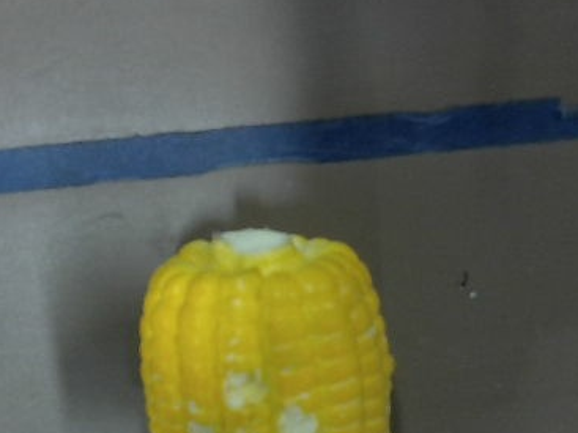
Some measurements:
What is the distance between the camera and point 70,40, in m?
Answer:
~0.153 m
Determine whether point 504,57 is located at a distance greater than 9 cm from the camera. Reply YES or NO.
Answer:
YES
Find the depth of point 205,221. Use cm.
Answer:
~16.3 cm
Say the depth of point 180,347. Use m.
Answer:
~0.131 m
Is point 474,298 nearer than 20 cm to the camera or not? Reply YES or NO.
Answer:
YES
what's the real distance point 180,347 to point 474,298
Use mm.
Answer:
~75 mm
